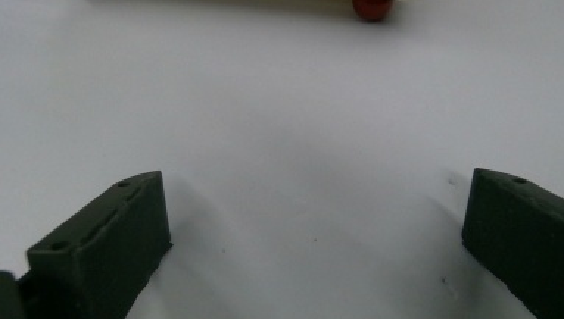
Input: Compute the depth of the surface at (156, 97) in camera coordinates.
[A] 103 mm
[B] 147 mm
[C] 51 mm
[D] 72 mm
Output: B
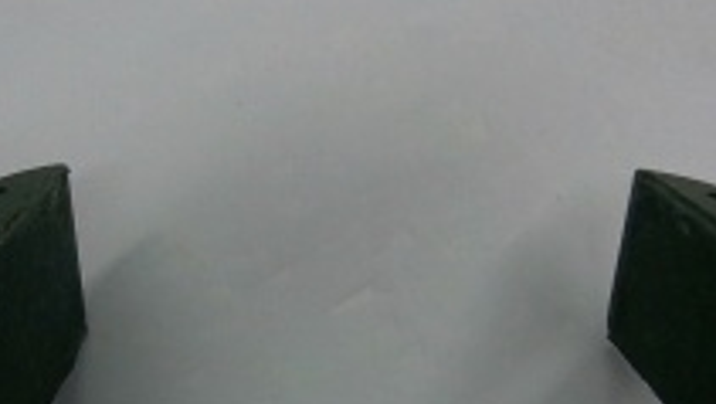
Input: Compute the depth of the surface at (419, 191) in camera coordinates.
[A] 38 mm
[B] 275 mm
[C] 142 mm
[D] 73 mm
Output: C
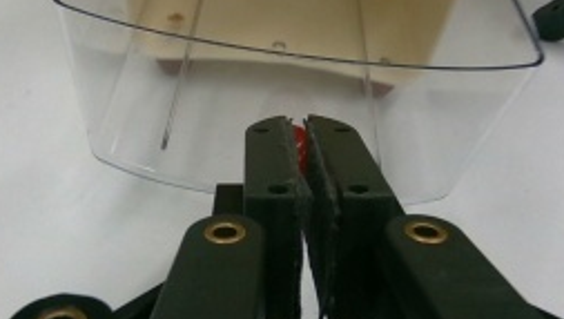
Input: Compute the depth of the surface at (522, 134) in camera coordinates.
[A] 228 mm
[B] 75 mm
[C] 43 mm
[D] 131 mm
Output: A
